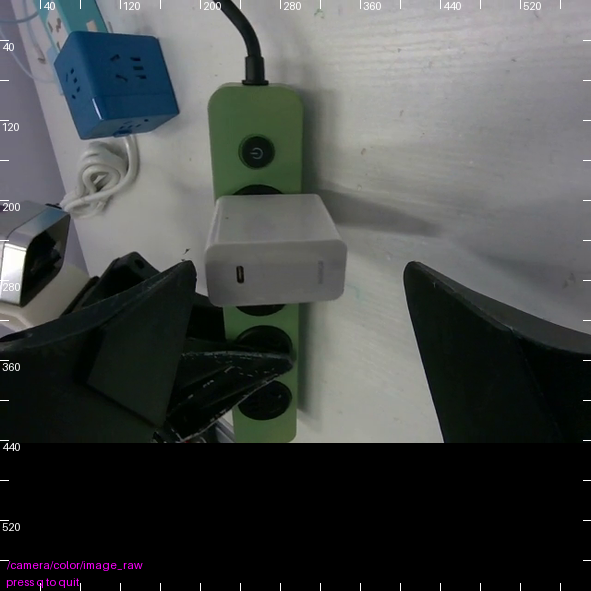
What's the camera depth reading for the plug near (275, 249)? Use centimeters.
~13.7 cm
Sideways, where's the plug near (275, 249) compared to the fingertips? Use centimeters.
0.9 cm to the left
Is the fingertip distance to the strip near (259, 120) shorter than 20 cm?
yes
